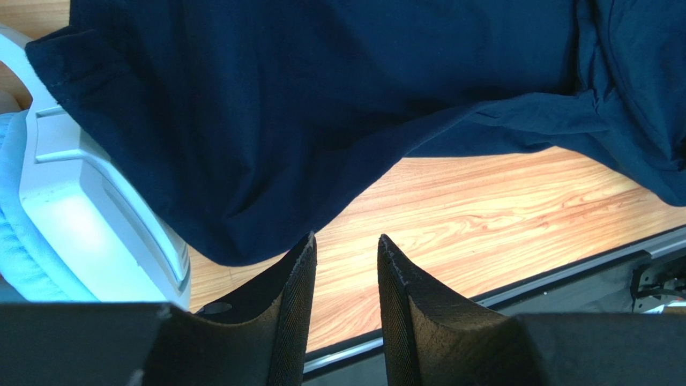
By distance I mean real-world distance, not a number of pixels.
Based on this photo, what's the distance between the point at [235, 46] and the point at [166, 52]? -> about 0.038 meters
Which one is more in the foreground, the point at [149, 226] or the point at [235, 46]? -> the point at [149, 226]
In three-dimensional space, how far apart are the point at [300, 42] and the point at [89, 225]? -> about 0.154 meters
farther from camera: the point at [427, 214] than the point at [300, 42]? Return a boolean. -> true
How much distance separates the camera from the point at [166, 52]? -> about 0.194 meters
